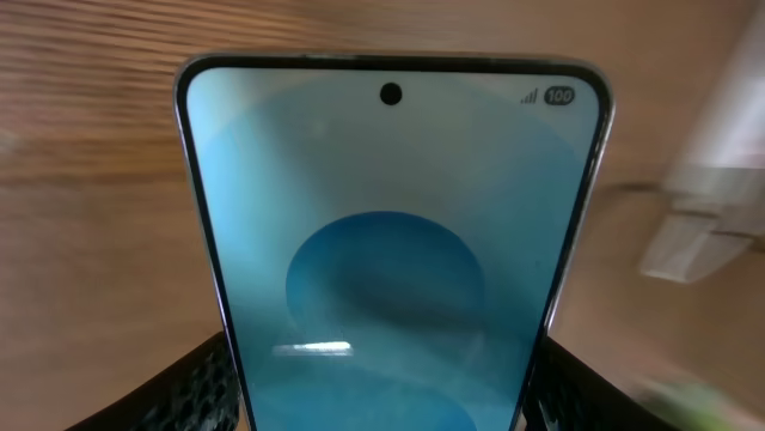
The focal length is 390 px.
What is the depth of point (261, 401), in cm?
9.2
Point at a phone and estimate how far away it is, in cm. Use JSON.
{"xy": [391, 171], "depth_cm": 6.7}
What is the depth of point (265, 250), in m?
0.074
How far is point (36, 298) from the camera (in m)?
0.128
